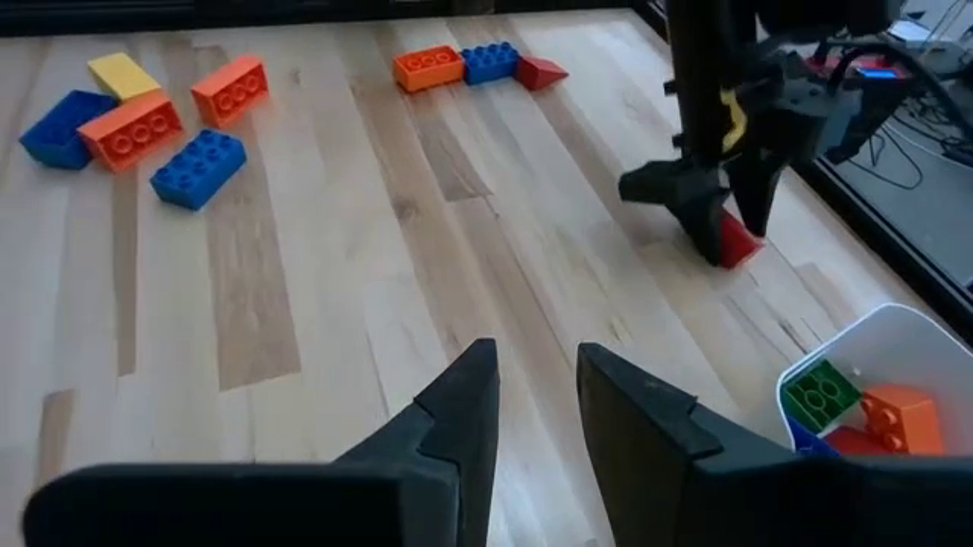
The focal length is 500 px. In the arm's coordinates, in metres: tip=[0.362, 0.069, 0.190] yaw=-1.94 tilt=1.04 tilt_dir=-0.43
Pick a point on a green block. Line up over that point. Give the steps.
Green block: pixel (818, 395)
Going straight down, the gripper lands at: (473, 543)
Gap right in the image ≈ 0.216 m
Gap up in the image ≈ 0.084 m
Image right, in the arm's axes = (cos(yaw), sin(yaw)) = (cos(-1.94), sin(-1.94)) = (-0.361, -0.933)
Image up, in the arm's axes = (-sin(yaw), cos(yaw)) = (0.933, -0.361)
Move = gap right × image right + gap up × image up = 0.216 × (-0.361, -0.933) + 0.084 × (0.933, -0.361) = (0.000, -0.232) m
Goal = tip + move = (0.362, 0.069) + (0.000, -0.232) = (0.362, -0.163) m
Length of the move = √(0.000² + (-0.232)²) = 0.232 m
Lined up before the move (within 0.02 m)? 0.232 ≥ 0.02, so no
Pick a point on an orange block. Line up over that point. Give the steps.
Orange block: pixel (140, 126)
Going straight down, the gripper lands at: (473, 543)
Gap right in the image ≈ -0.266 m
Gap up in the image ≈ 0.269 m
Image right, in the arm's axes = (cos(yaw), sin(yaw)) = (cos(-1.94), sin(-1.94)) = (-0.361, -0.933)
Image up, in the arm's axes = (-sin(yaw), cos(yaw)) = (0.933, -0.361)
Move = gap right × image right + gap up × image up = -0.266 × (-0.361, -0.933) + 0.269 × (0.933, -0.361) = (0.347, 0.151) m
Goal = tip + move = (0.362, 0.069) + (0.347, 0.151) = (0.709, 0.220) m
Length of the move = √(0.347² + 0.151²) = 0.378 m
Lined up before the move (within 0.02 m)? 0.378 ≥ 0.02, so no
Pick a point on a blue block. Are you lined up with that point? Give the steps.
Blue block: pixel (52, 142)
Going straight down, the gripper lands at: (473, 543)
Gap right in the image ≈ -0.318 m
Gap up in the image ≈ 0.246 m
Image right, in the arm's axes = (cos(yaw), sin(yaw)) = (cos(-1.94), sin(-1.94)) = (-0.361, -0.933)
Image up, in the arm's axes = (-sin(yaw), cos(yaw)) = (0.933, -0.361)
Move = gap right × image right + gap up × image up = -0.318 × (-0.361, -0.933) + 0.246 × (0.933, -0.361) = (0.344, 0.208) m
Goal = tip + move = (0.362, 0.069) + (0.344, 0.208) = (0.706, 0.277) m
Length of the move = √(0.344² + 0.208²) = 0.402 m
Lined up (within 0.02 m)? 0.402 ≥ 0.02, so no
